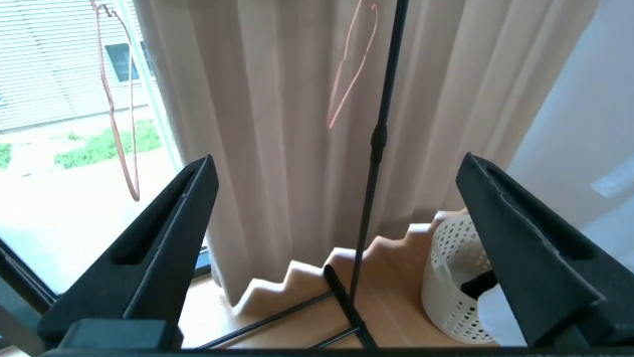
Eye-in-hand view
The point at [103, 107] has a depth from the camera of 87.9 centimetres.
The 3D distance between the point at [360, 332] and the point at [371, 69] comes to 91.6 centimetres.
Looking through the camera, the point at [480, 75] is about 105.3 centimetres away.
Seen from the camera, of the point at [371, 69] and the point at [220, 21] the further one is the point at [371, 69].
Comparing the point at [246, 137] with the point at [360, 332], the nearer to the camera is the point at [246, 137].
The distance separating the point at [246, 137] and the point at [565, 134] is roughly 127.5 centimetres.
